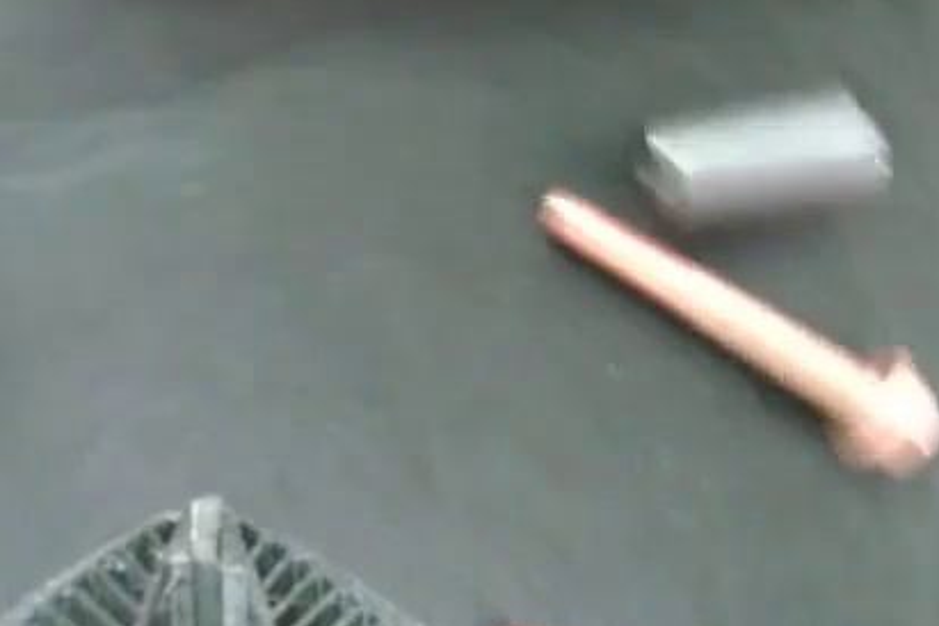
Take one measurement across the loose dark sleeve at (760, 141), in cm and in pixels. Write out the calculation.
True size ≈ 2.1 cm
Edge pixels: (753, 102), (773, 215)
Size in pixels = sqrt((773 - 753)^2 + (215 - 102)^2) = 115 px
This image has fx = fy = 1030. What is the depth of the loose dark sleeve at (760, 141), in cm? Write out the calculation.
Depth = focal length * true size / size in pixels = 1030 * 2.1 / 115 = 18.8 cm
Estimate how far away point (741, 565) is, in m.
0.203
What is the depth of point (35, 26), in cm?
20.2
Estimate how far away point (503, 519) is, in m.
0.207
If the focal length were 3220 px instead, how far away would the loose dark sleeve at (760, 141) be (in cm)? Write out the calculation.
Depth = focal length * true size / size in pixels = 3220 * 2.1 / 115 = 58.8 cm
